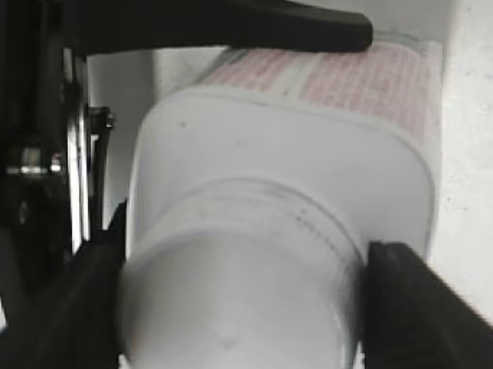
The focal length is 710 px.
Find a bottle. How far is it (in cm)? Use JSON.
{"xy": [291, 160], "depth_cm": 11.5}
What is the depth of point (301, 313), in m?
0.098
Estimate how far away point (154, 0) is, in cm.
15.0
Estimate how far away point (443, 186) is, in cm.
21.4
